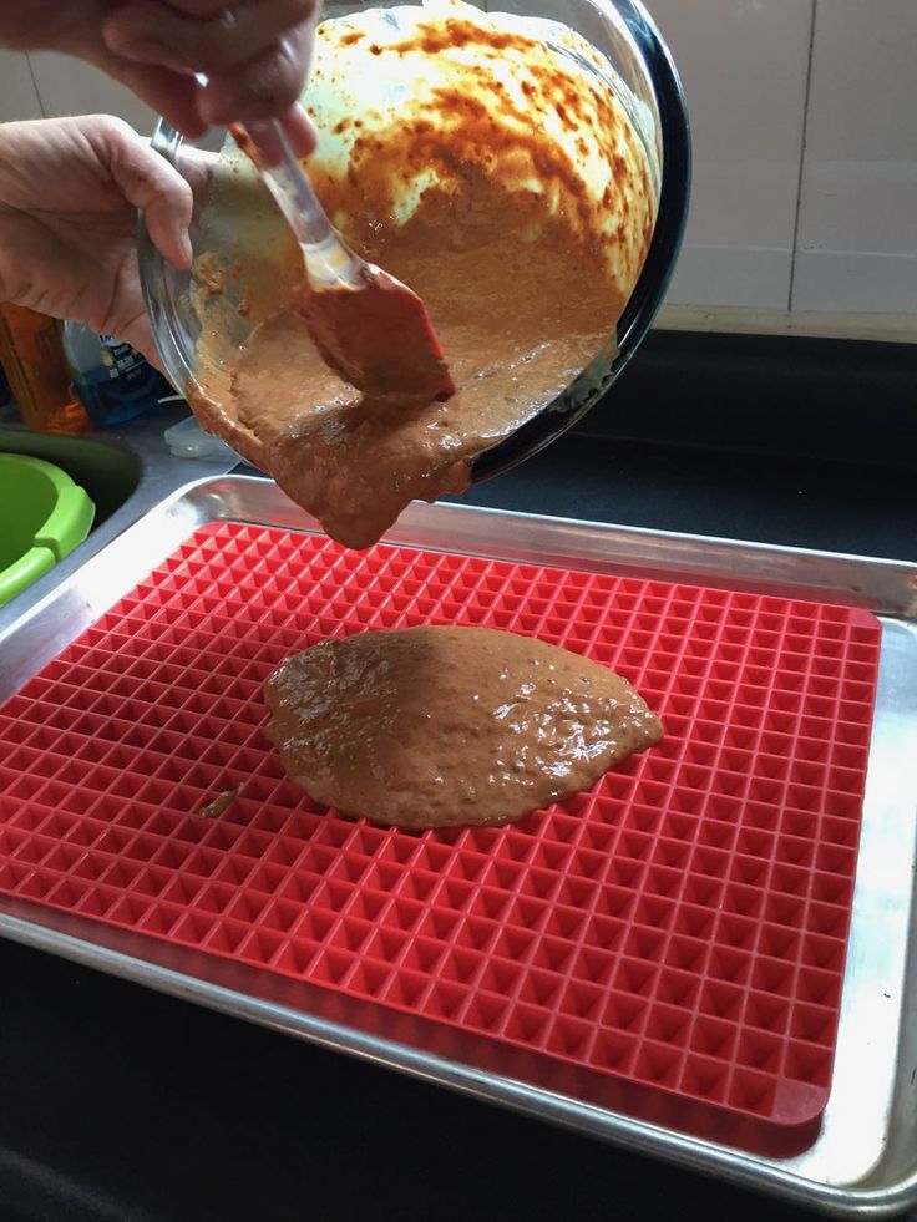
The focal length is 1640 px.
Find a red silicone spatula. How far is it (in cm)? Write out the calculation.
Position in the image: (349, 289)
Endpoints: (247, 125), (421, 401)
Size in the image = sqrt((421 - 247)**2 + (401 - 125)**2) = 326 px
True size ~ 13.0 cm
Depth = focal length * true size / size in the image = 1640 * 13.0 / 326 = 65.4 cm
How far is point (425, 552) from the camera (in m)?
0.889
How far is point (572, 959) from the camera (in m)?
0.650
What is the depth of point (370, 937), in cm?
66.6
